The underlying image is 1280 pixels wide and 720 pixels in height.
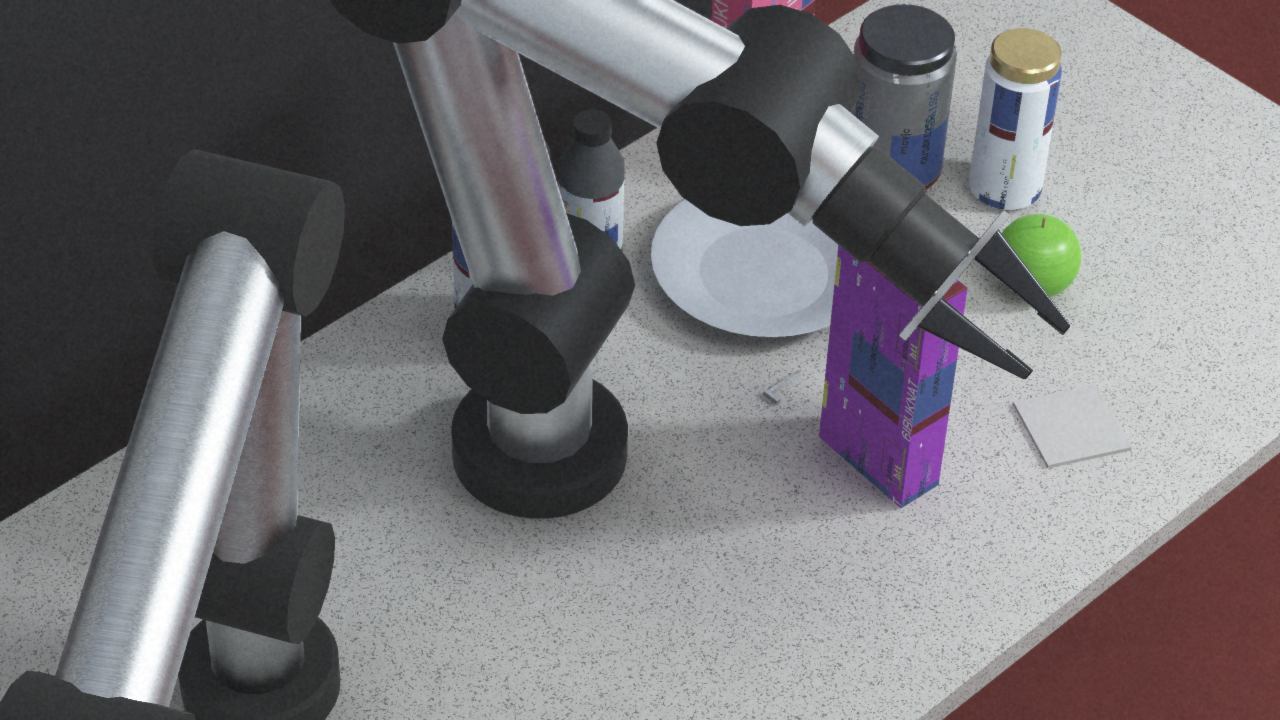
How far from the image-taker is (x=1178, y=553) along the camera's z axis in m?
3.017

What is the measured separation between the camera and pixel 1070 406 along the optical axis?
225.6 cm

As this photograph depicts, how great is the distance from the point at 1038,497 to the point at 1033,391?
0.368ft

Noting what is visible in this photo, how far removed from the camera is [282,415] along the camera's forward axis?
6.081 ft

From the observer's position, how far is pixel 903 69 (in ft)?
7.630

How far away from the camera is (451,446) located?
7.269 ft

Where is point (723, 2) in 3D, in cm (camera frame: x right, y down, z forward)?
(6.9, -29.5, 237.8)

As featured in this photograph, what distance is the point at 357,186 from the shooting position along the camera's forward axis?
9.082 feet

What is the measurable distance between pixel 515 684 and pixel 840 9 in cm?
175.5

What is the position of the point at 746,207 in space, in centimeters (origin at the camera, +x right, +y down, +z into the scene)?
(7.0, -10.1, 190.5)

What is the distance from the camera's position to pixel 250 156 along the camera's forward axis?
2632 millimetres

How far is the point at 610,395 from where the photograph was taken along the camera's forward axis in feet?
7.249

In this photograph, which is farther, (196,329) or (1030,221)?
(1030,221)

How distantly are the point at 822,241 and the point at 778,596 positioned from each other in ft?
1.240

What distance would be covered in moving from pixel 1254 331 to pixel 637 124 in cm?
90.7

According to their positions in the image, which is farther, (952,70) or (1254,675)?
(1254,675)

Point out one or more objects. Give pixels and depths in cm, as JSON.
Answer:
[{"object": "bottle", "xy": [594, 174], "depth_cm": 227.7}, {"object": "jar", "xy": [907, 85], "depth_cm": 233.3}]

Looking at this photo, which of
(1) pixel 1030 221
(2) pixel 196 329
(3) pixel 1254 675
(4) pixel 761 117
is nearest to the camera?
(2) pixel 196 329
